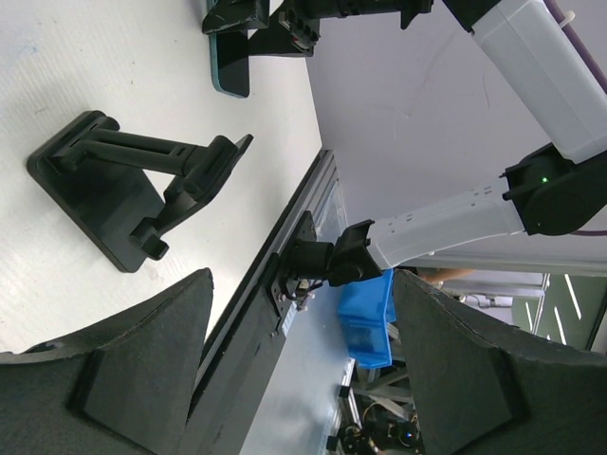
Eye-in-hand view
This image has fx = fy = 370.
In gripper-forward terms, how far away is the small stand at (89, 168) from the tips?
4.6 inches.

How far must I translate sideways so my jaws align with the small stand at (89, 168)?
Left 5.9 inches.

